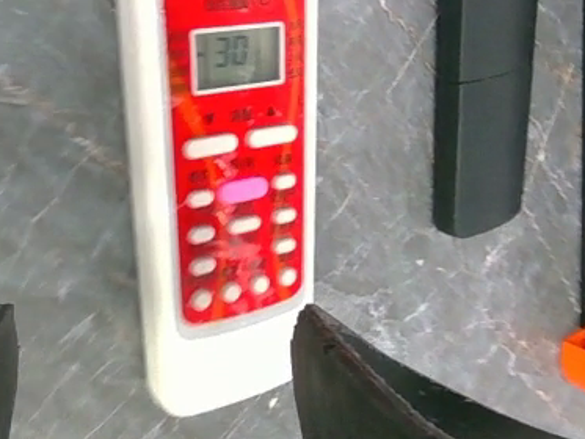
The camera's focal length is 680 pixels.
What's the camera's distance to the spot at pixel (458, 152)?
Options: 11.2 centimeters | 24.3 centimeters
24.3 centimeters

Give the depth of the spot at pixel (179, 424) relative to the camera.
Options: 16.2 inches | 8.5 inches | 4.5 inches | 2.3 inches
8.5 inches

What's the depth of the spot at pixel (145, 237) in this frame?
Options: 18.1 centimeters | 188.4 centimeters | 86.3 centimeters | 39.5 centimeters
18.1 centimeters

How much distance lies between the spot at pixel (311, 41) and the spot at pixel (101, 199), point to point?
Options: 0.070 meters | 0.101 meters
0.070 meters

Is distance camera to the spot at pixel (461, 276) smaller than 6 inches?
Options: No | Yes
No

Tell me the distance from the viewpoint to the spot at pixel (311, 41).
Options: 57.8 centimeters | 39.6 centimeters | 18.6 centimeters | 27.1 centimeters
18.6 centimeters

